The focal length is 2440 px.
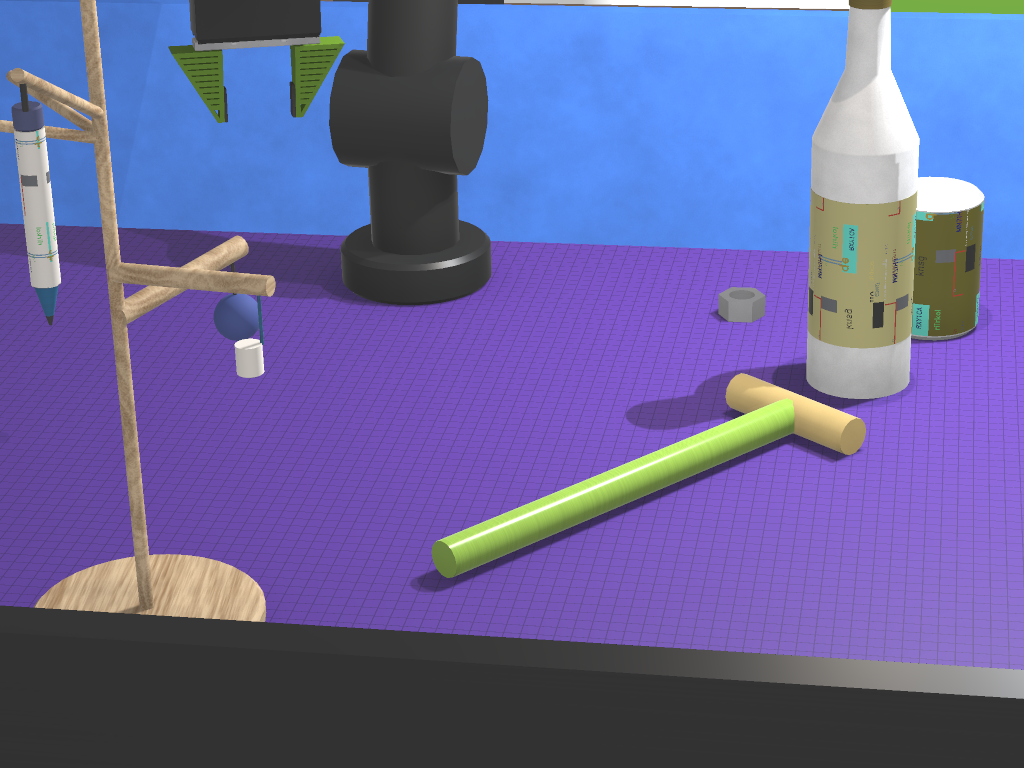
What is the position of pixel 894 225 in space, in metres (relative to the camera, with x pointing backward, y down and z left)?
(-1.729, -0.112, -0.271)

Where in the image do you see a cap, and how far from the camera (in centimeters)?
(249, 358), 137.6 centimeters

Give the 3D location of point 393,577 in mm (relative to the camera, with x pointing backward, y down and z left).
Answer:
(-1544, 122, 75)

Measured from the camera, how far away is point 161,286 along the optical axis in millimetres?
1388

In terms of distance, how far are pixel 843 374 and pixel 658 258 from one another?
321 millimetres

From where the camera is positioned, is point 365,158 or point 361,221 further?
point 361,221

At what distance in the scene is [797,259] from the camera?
2.04 metres

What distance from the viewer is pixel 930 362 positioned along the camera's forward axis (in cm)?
183.7

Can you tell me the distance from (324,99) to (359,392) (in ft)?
1.85

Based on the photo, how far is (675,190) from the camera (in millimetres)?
2277

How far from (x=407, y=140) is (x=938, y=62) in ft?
1.77

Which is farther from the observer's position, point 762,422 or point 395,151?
point 395,151

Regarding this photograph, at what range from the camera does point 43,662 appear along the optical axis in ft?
2.99

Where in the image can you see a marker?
[37,204]

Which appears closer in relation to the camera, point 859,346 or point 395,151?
point 859,346

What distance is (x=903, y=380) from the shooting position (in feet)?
5.87

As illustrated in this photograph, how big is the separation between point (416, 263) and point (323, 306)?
0.277 ft

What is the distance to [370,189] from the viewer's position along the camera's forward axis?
1980 millimetres

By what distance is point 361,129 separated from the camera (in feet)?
6.35
